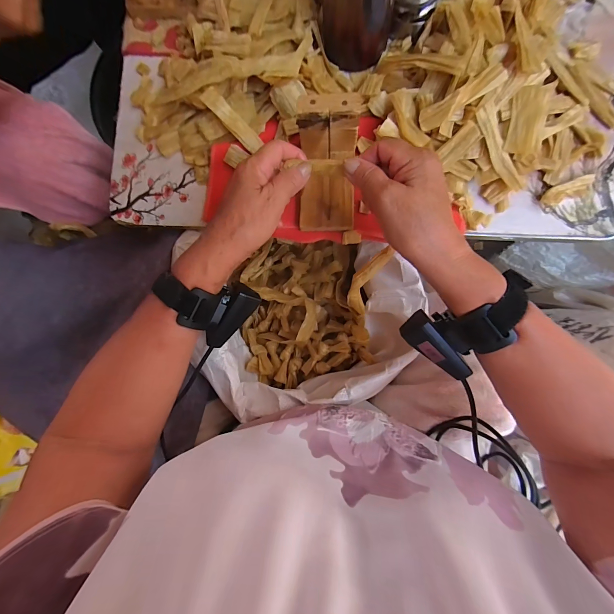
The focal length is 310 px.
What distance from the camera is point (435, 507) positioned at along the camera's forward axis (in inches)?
7.78

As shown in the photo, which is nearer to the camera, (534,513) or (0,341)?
(534,513)

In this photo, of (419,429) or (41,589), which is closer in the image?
(41,589)

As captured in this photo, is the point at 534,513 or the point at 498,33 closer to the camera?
the point at 534,513

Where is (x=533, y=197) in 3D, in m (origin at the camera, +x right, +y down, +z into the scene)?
(0.251, -0.121, 0.337)

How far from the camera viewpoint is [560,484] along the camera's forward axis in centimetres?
23.7

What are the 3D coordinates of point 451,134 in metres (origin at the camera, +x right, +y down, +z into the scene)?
(0.152, -0.182, 0.322)

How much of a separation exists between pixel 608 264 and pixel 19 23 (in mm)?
934

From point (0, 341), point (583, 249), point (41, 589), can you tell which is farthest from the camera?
point (583, 249)

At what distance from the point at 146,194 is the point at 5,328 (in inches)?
13.25

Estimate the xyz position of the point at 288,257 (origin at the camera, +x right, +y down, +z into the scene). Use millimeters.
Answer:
(-27, -75, 457)

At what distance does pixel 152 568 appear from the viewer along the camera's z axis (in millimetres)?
158

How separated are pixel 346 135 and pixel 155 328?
260mm

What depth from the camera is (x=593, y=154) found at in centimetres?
33.2

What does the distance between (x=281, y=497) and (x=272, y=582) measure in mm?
42

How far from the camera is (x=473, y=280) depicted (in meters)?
0.230

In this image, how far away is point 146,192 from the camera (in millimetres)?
390

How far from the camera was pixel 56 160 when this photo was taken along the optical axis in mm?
455

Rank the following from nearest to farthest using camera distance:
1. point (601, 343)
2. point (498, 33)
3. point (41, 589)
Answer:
1. point (41, 589)
2. point (498, 33)
3. point (601, 343)

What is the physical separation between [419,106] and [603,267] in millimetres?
568

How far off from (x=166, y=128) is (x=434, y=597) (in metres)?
0.500

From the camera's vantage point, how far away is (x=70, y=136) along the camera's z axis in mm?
466

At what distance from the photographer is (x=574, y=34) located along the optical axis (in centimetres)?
34.2
